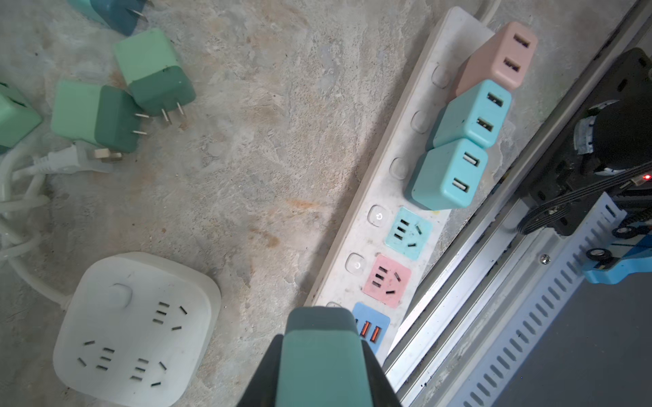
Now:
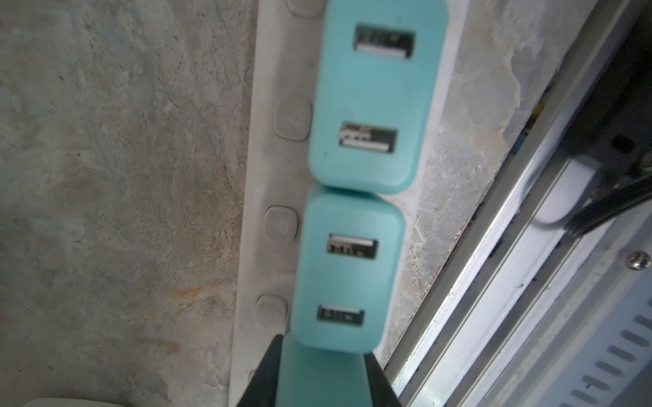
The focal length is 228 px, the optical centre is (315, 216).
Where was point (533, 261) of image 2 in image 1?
[498, 249]
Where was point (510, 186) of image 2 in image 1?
[493, 203]
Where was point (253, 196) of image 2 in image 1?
[390, 150]
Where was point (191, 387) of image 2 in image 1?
[272, 278]
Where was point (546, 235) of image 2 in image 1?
[506, 235]
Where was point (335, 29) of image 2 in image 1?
[482, 91]
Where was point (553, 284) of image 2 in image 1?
[506, 265]
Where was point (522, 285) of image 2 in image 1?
[492, 260]
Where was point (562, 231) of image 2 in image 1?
[515, 233]
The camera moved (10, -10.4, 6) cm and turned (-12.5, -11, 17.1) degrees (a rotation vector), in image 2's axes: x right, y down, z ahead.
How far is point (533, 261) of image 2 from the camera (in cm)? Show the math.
Match in image 1: (498, 249)
Lens distortion: small
Corrected for the turn = (498, 249) rotated by (12.5, 11, -17.1) degrees = (583, 126)
Disparity in y = 126 − 261 = -135 px
Pixels from centre = 126 − 216 = -90 px
Depth = (focal length × move down − pixels from centre × move ahead) ÷ disparity = (228 × (-10.4) − (-90) × 6) ÷ (-135) = (-2371.2 − (-540)) ÷ (-135) = -1831.2 ÷ (-135) = 13.6 cm
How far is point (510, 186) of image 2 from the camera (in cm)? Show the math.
Match in image 1: (493, 203)
Lens distortion: small
Corrected for the turn = (493, 203) rotated by (12.5, 11, -17.1) degrees = (570, 68)
Disparity in y = 68 − 186 = -118 px
Pixels from centre = 68 − 216 = -148 px
Depth = (focal length × move down − pixels from centre × move ahead) ÷ disparity = (228 × (-10.4) − (-148) × 6) ÷ (-118) = (-2371.2 − (-888)) ÷ (-118) = -1483.2 ÷ (-118) = 12.6 cm
